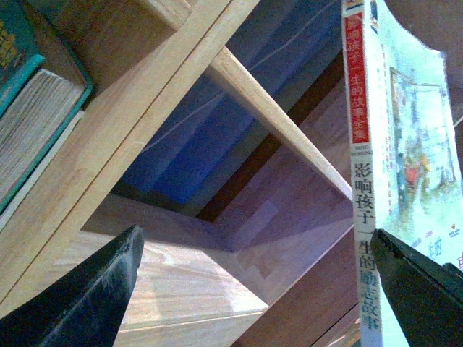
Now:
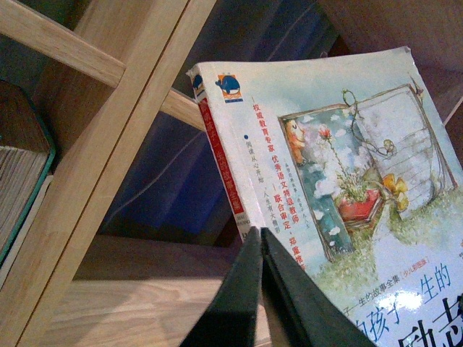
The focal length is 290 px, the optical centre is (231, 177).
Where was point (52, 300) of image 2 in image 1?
[64, 238]
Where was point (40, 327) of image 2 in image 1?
[46, 263]
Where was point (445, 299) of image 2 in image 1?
hidden
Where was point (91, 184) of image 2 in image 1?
[129, 126]
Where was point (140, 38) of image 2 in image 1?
out of view
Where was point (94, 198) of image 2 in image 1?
[128, 141]
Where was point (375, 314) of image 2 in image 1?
hidden
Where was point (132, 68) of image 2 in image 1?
[197, 13]
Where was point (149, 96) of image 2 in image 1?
[205, 47]
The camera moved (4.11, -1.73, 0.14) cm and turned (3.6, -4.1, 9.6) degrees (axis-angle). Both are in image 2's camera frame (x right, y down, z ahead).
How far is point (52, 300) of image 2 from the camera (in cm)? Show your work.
Same point in image 1: (64, 238)
Lens distortion: small
Without the rotation = (64, 238) rotated by (-3.6, 4.1, -9.6) degrees = (101, 280)
Parallax in x = 101 - 52 = 49 px
Pixels from centre = 101 - 231 = -130 px
Depth = (focal length * move right - pixels from centre * move ahead) / parallax = (290 * 4.11 - (-130) * 0.14) / 49 = (1191.9 - (-18.2)) / 49 = 1210.1 / 49 = 24.7 cm
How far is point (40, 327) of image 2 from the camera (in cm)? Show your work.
Same point in image 1: (46, 263)
Lens distortion: small
Without the rotation = (46, 263) rotated by (-3.6, 4.1, -9.6) degrees = (88, 307)
Parallax in x = 88 - 40 = 48 px
Pixels from centre = 88 - 231 = -143 px
Depth = (focal length * move right - pixels from centre * move ahead) / parallax = (290 * 4.11 - (-143) * 0.14) / 48 = (1191.9 - (-20.02)) / 48 = 1211.92 / 48 = 25.2 cm
